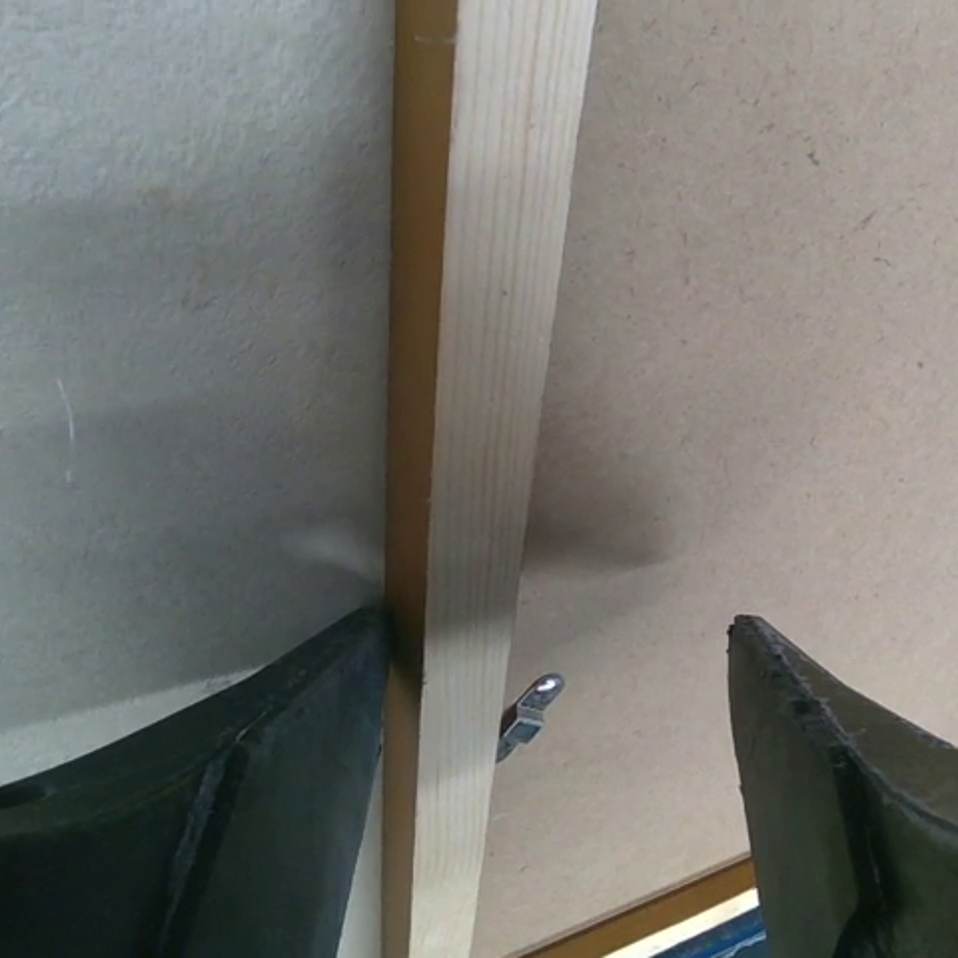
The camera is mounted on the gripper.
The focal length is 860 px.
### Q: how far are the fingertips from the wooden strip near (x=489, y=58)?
9.1 centimetres

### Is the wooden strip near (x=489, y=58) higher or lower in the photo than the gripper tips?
higher

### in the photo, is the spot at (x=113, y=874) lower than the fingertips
yes

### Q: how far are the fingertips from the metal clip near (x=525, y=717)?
3.6 centimetres

